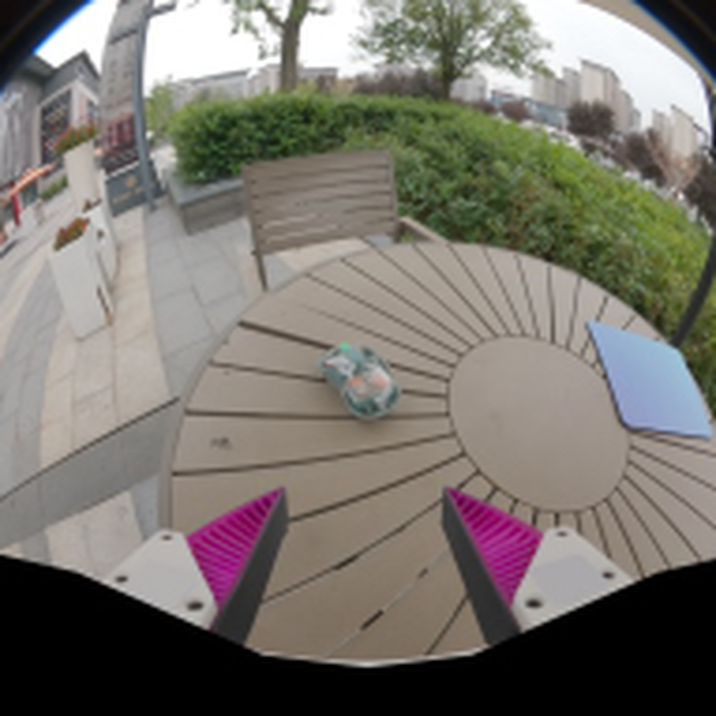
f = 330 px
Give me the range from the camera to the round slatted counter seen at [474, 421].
31.1 centimeters
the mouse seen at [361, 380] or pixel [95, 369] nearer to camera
The mouse seen at [361, 380]
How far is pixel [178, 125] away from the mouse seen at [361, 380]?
327.4 centimeters
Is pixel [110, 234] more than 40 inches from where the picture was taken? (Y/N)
Y
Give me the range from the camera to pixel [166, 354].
146.6 centimeters
